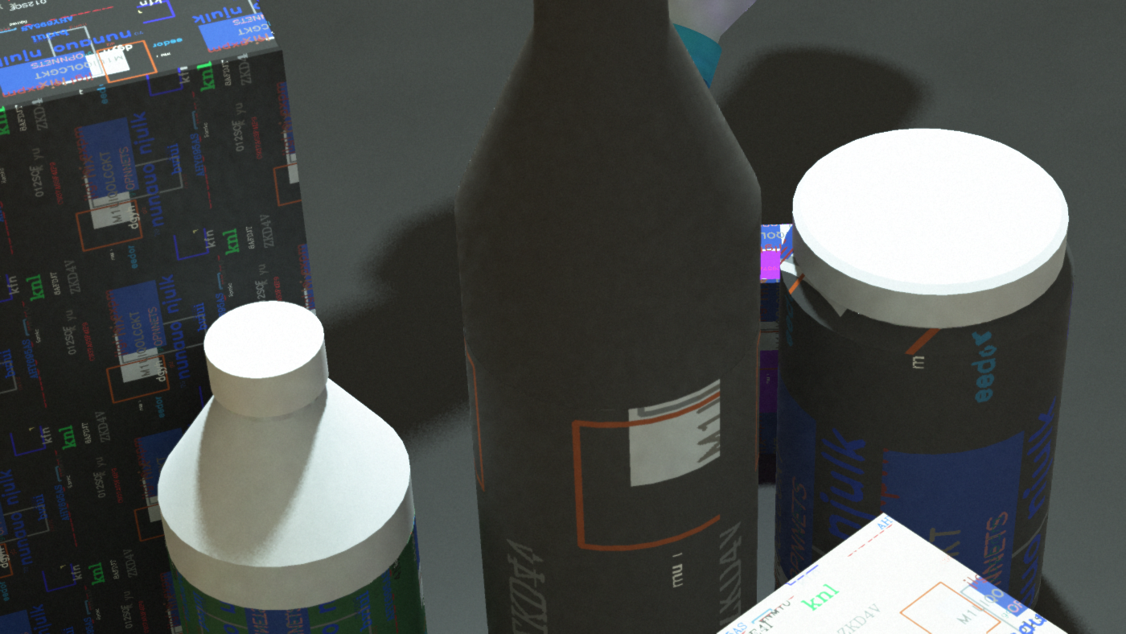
Check which of pixel 905,520 and pixel 894,594 is farther from the camera. Format: JSON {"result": "pixel 905,520"}
How far does the camera sit from the bottle seen at 288,494, in centimetres? Round it. Format: JSON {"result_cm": 65}
For this image, determine the depth of the jar seen at 922,352. Report lengths in centimetres. Round it. Format: JSON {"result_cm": 68}
Report the depth value at pixel 1043,287. Report lengths in centimetres. Round it. Format: JSON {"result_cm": 68}
Tell me the distance between the camera and pixel 527,496. Report lengths in centimetres. Round it. Format: JSON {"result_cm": 66}
Estimate the depth separation of pixel 491,18 relative to pixel 877,520. Report lengths in centimetres. Round it. Format: JSON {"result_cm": 40}
Find the distance between pixel 943,321 and the camera. Report lengths in centimetres. Round it. Format: JSON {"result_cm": 68}
